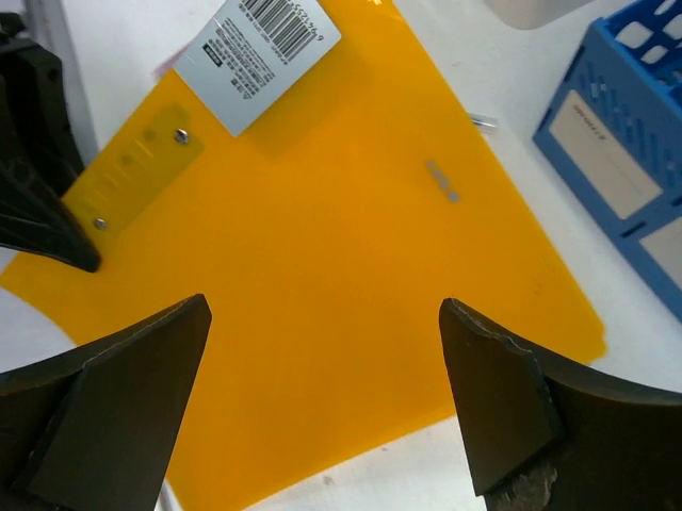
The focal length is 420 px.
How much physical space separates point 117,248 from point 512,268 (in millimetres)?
227

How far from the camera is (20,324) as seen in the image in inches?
14.95

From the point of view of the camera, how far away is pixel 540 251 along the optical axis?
192 millimetres

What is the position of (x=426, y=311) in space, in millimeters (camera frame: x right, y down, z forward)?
(45, 26, 219)

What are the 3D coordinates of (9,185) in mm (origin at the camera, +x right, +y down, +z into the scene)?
(-178, -41, 221)

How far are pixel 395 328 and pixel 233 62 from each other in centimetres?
15.3

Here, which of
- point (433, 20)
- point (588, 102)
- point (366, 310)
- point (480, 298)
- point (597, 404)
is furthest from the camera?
point (433, 20)

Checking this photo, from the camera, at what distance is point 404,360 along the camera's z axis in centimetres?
23.3

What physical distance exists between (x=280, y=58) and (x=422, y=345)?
158 millimetres

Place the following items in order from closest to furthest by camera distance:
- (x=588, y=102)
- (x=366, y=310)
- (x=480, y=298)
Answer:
(x=480, y=298) → (x=366, y=310) → (x=588, y=102)

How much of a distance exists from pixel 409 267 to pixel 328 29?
11.6 centimetres

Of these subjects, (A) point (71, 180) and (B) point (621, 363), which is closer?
(A) point (71, 180)

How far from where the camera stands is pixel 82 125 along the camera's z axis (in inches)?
17.13

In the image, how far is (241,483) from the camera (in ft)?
1.028

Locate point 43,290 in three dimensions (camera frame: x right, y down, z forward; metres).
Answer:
(-0.206, 0.020, 0.285)

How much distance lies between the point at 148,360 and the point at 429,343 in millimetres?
155

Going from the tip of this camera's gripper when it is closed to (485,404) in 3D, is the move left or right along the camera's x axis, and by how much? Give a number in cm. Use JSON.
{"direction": "right", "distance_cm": 4.3}

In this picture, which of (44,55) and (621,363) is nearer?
(44,55)

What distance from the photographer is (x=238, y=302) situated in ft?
0.836

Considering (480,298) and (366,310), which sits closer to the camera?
(480,298)

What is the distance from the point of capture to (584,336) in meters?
0.193

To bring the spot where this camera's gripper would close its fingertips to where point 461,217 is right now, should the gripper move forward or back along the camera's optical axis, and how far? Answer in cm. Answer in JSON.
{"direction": "forward", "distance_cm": 4.9}

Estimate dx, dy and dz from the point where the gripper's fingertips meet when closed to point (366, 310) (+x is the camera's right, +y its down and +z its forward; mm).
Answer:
(20, 10, 82)

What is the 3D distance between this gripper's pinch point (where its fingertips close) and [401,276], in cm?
7.8

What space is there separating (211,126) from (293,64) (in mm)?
53

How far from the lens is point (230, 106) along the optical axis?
0.192 meters

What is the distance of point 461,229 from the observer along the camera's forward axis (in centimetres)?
20.0
